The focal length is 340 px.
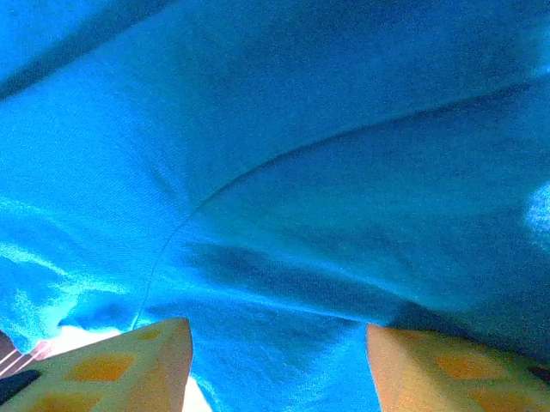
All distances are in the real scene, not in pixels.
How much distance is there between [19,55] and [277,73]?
0.276ft

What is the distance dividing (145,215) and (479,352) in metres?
0.10

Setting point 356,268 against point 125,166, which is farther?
point 125,166

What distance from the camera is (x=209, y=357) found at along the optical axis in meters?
0.13

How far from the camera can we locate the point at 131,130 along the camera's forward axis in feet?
0.30

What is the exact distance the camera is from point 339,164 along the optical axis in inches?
2.68

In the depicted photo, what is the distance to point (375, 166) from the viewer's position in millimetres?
64

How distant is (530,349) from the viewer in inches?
2.67

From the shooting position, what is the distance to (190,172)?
0.299 ft

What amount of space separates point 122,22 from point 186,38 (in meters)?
0.02

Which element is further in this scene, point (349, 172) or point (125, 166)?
point (125, 166)

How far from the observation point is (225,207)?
0.09 m

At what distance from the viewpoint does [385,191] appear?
6.6 centimetres

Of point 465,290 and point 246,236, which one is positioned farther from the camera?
point 246,236

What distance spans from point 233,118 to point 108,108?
3.9 centimetres

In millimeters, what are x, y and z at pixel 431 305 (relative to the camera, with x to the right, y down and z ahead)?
(35, 22, 75)

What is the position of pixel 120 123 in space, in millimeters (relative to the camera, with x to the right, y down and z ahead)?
(-42, -23, 91)
